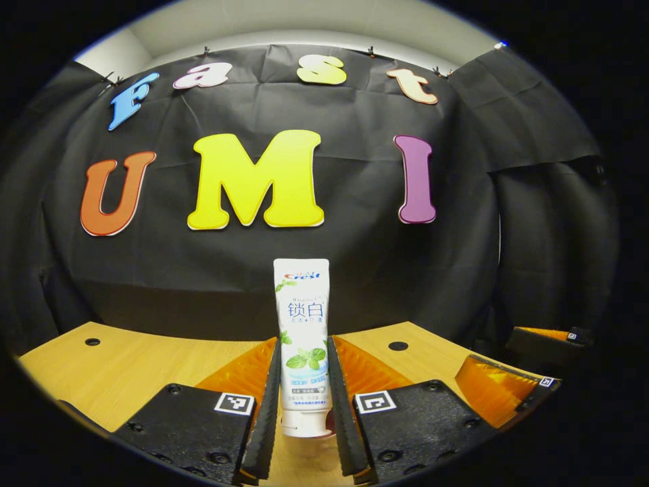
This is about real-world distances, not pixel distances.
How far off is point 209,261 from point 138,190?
0.306 m

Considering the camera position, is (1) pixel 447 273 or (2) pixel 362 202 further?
(1) pixel 447 273

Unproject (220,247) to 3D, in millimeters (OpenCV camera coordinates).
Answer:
(-239, 11, 458)

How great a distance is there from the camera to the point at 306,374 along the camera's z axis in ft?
0.328

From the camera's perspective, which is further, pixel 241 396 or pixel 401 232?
pixel 401 232

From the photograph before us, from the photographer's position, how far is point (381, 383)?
7.7cm

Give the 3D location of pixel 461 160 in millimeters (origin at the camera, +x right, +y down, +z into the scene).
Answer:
(494, -334, 604)

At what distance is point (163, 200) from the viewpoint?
0.415 meters

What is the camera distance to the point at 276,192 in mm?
494

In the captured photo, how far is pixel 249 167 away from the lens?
1.564 ft

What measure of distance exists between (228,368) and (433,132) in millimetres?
843

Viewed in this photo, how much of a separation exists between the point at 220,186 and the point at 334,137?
0.340 meters

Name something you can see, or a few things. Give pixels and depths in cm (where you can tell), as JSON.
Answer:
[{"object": "wooden desktop", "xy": [113, 372]}, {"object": "toothpaste tube", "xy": [302, 338], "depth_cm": 11.2}]

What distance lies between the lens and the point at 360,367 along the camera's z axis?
0.310 feet

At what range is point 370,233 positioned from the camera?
0.550 m

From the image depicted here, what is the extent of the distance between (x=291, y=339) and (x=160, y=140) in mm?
658

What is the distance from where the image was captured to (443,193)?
60.2 centimetres

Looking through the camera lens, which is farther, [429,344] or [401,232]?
[401,232]
